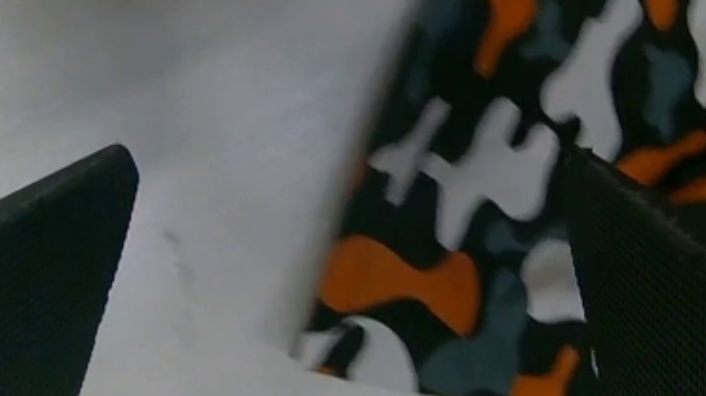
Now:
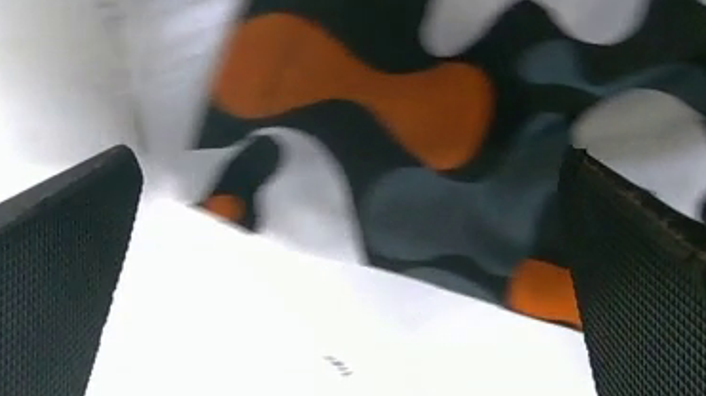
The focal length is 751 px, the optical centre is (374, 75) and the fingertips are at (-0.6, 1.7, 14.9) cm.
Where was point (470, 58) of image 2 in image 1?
[463, 248]
